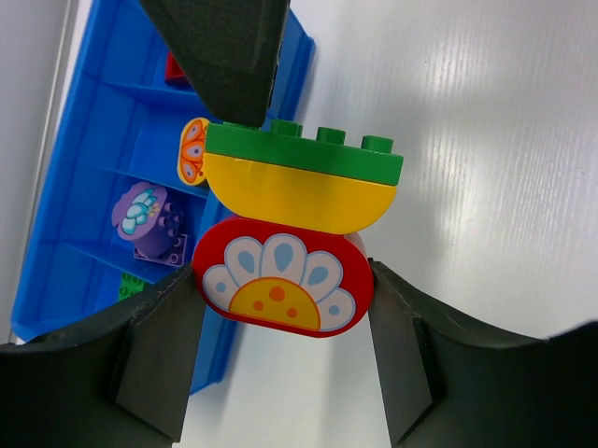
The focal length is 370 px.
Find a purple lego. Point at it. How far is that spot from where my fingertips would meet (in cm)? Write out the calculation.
Where the fingertips would meet: pixel (285, 270), depth ≈ 14.9 cm
Purple lego: pixel (146, 217), depth ≈ 32.4 cm
Ahead = object depth − fingertip depth = 32.4 − 14.9 = 17.5 cm
Right of the fingertips ≈ -13.2 cm
Down from the fingertips ≈ -2.5 cm
Total distance = √(ahead² + right² + down²) = √(17.5² + (-13.2)² + (-2.5)²) = 22.1 cm
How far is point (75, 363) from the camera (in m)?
0.062
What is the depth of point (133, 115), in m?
0.394
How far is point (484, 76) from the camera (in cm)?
27.8
